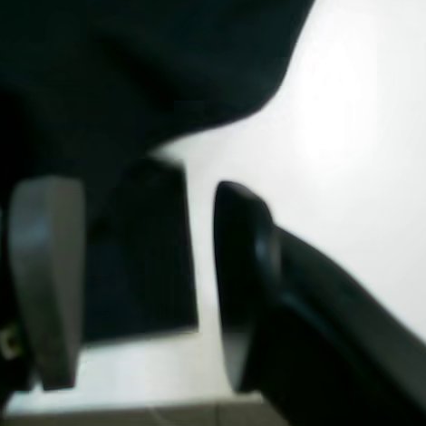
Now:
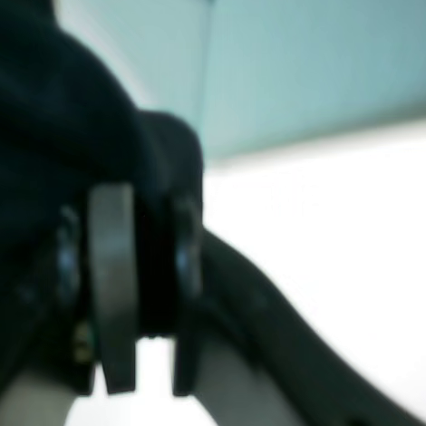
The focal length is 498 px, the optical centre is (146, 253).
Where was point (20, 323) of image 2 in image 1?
on the gripper
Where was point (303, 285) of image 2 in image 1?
out of view
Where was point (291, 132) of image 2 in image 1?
out of view
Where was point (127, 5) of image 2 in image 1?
out of view
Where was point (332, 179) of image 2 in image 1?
out of view
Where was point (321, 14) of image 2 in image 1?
out of view
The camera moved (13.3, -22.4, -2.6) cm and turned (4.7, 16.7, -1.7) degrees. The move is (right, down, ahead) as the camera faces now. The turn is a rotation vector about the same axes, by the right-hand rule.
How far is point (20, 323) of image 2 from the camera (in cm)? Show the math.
Same point in image 1: it moves with the camera, so can't triangulate
Depth ≈ 7.9 cm
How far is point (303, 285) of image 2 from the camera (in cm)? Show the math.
Same point in image 1: out of view, so can't triangulate
Depth ≈ 33.6 cm
